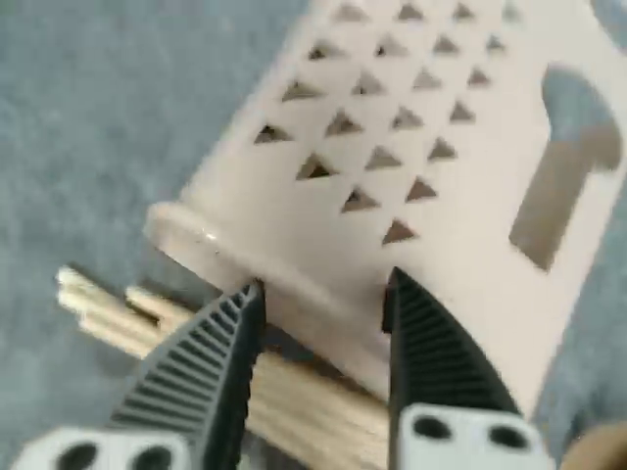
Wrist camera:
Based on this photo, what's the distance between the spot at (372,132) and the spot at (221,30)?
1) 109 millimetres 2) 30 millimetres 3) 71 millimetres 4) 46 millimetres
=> 3
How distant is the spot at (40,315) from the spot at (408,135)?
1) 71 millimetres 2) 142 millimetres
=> 2
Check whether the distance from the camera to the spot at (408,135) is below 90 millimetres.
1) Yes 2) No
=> 2
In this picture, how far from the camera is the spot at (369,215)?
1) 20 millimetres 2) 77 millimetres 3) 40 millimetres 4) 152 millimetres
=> 4
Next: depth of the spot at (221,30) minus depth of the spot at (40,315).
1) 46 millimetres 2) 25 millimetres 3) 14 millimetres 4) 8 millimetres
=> 2
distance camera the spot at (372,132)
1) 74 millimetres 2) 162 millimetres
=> 2
